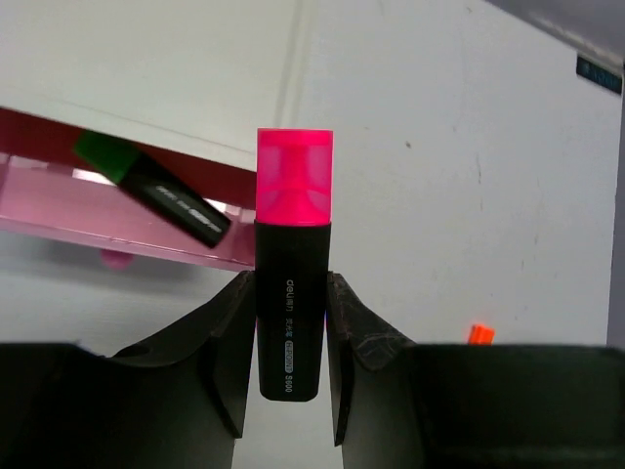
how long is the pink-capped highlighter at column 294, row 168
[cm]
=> about 10.1 cm
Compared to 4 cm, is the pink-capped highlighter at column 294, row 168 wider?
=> no
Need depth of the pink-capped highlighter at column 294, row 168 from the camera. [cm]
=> about 12.5 cm
